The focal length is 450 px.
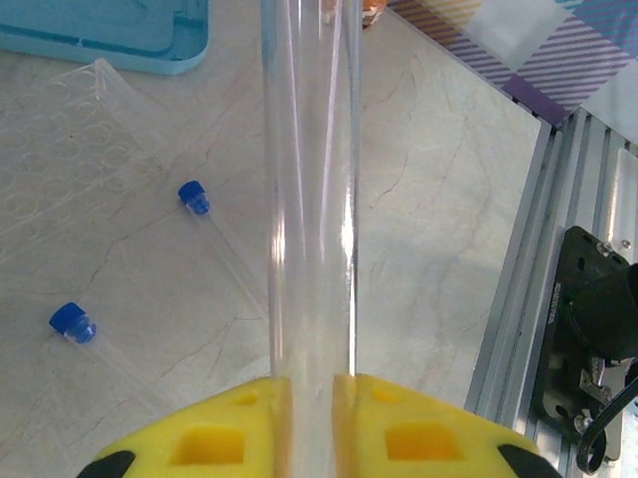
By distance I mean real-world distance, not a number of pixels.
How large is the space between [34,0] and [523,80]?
535mm

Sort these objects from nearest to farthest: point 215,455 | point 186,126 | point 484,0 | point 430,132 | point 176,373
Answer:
point 215,455 → point 176,373 → point 186,126 → point 430,132 → point 484,0

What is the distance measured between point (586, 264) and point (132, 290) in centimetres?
38.2

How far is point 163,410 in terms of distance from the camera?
0.770 feet

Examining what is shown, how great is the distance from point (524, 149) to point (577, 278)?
15.0cm

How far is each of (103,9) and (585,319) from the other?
1.453 feet

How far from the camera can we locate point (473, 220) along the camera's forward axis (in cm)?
39.2

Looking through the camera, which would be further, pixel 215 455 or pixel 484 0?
pixel 484 0

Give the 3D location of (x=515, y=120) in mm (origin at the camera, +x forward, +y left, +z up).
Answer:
(493, -216, 131)

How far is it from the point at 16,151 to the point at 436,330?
0.30 metres

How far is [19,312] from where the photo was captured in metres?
0.23

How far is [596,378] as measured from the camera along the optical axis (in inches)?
13.35

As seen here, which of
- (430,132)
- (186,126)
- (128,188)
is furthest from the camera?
(430,132)

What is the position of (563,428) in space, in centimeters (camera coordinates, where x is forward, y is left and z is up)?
(31.7, -17.1, -13.3)

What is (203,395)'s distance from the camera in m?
0.24

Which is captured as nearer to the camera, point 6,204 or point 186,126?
point 6,204

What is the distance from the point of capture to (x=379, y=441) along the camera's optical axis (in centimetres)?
6.6

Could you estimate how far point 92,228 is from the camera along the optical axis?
0.26m

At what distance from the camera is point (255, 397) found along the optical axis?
0.08 meters

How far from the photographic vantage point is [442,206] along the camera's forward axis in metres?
0.39

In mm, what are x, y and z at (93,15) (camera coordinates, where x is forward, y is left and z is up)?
(331, 172, 171)

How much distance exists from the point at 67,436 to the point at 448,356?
0.777 ft

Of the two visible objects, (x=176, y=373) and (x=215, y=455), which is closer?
(x=215, y=455)
